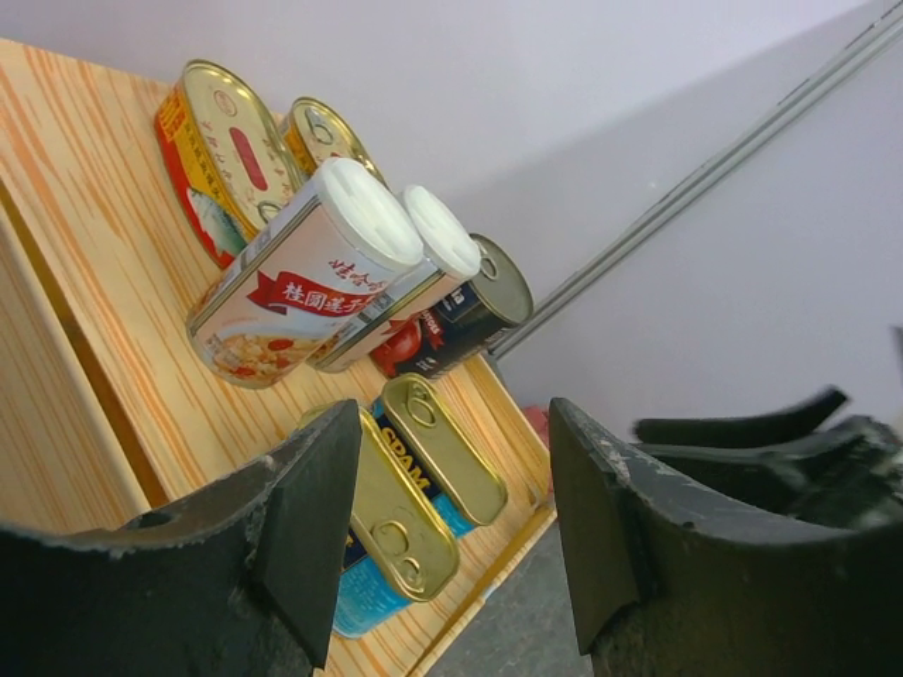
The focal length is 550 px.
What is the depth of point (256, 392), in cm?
30.7
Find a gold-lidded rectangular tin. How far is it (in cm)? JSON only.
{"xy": [402, 556], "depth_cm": 24.1}
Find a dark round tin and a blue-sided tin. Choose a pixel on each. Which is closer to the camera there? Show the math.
Dark round tin: at (490, 303), depth: about 36.2 cm
Blue-sided tin: at (428, 443), depth: about 31.7 cm
Depths: 31.7 < 36.2
Closer to the camera: blue-sided tin
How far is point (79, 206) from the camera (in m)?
0.28
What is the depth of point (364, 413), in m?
0.29
